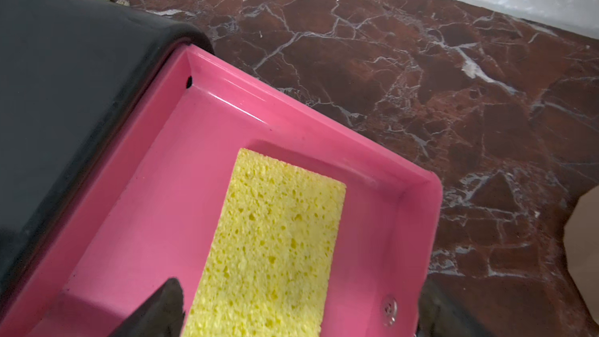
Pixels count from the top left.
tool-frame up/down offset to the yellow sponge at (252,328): Down by 0.068 metres
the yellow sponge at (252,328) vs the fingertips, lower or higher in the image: Lower
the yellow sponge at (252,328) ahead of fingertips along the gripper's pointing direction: 0.027 metres
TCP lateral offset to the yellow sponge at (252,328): Left by 0.026 metres
